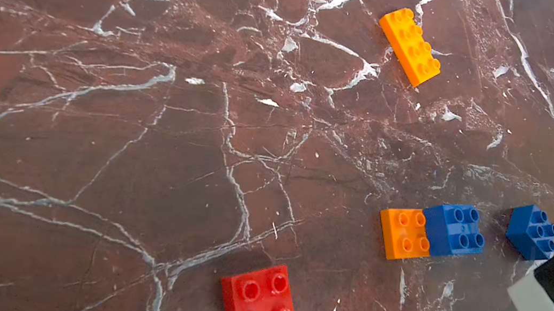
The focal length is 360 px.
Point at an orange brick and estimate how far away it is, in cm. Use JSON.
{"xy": [403, 32], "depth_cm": 31.1}
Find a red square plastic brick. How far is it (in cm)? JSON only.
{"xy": [256, 294], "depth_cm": 18.0}
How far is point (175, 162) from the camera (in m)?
0.20
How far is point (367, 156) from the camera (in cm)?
27.1
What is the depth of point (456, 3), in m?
0.39
